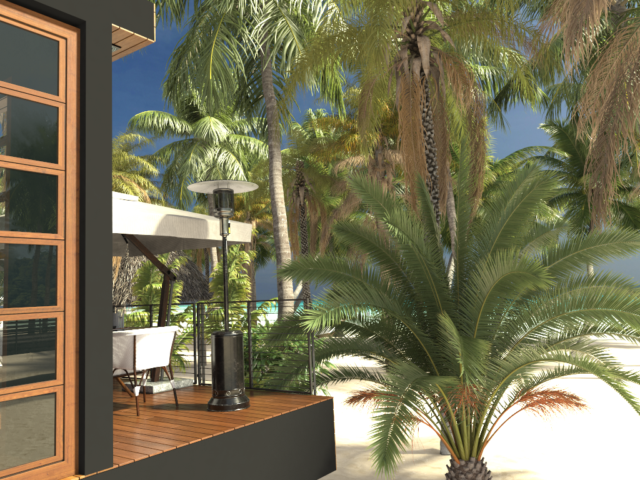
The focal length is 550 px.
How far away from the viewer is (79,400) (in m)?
3.48

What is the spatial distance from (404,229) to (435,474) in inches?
177

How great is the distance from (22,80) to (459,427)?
20.9 feet

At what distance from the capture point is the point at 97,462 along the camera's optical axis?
3.47m

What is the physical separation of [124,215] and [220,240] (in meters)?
1.80

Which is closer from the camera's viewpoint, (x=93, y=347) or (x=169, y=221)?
(x=93, y=347)

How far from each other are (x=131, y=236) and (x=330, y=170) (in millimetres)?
26143

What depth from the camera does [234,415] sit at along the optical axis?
4.92 m

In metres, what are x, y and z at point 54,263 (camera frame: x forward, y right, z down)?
(3.47, -1.67, 0.21)

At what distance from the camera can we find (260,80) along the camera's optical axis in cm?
1679

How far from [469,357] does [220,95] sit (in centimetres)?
987

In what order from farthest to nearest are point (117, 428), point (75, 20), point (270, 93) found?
point (270, 93)
point (117, 428)
point (75, 20)

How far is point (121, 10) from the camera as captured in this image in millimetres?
3967

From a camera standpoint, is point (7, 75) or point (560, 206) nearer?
point (7, 75)

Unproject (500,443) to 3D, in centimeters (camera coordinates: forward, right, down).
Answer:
(972, 316, 375)

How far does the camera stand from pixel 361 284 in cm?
731

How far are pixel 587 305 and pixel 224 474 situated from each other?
421 cm

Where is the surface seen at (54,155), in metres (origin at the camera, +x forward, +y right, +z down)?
(3.54, -1.70, -0.47)

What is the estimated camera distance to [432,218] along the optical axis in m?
7.93

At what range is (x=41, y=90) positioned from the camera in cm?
352

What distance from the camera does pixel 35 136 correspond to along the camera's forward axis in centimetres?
346

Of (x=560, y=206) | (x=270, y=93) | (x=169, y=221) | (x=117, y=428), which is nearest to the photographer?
(x=117, y=428)

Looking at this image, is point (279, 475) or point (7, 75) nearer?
point (7, 75)
